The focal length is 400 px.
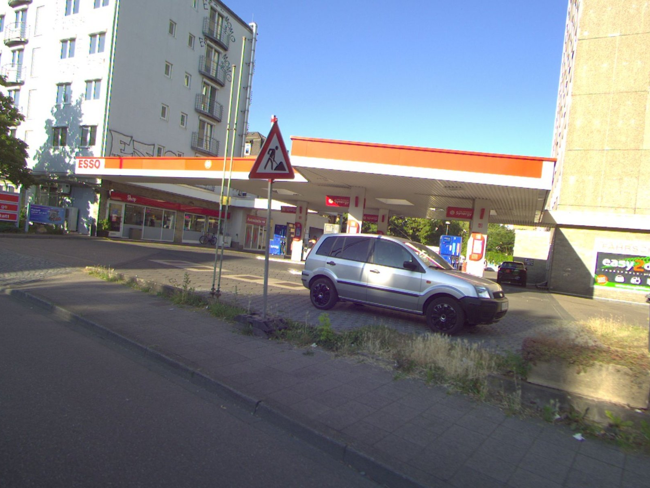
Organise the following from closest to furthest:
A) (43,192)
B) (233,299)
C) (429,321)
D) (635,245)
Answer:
(429,321) → (233,299) → (635,245) → (43,192)

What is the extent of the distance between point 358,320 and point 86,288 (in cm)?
580

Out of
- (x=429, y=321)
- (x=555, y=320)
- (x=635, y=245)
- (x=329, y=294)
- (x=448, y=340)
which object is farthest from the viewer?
(x=635, y=245)

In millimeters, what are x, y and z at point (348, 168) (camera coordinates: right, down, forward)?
(762, -2308, 12908)

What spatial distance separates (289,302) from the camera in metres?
8.63

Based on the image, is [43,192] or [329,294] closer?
[329,294]

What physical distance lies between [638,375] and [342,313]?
483 centimetres

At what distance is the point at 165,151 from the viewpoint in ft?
94.2

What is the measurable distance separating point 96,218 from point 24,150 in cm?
653

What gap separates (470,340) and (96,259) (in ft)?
43.3

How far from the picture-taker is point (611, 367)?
3.69 metres

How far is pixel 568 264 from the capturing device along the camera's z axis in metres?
20.4

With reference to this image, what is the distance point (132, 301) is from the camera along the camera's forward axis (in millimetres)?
7599

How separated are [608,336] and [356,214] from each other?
980 cm

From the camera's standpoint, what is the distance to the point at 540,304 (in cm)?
1431

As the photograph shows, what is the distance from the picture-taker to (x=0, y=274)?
9.69m

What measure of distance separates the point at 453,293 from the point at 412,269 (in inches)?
31.4

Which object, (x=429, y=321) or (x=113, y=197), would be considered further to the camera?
(x=113, y=197)

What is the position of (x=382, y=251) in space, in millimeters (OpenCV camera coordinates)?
(1197, 163, 8213)

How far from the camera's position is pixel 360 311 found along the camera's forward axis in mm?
8271

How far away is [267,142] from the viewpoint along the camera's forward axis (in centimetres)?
531

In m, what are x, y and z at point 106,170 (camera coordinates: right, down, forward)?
(-11.78, -3.80, 22.07)

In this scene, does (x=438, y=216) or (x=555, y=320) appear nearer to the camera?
(x=555, y=320)
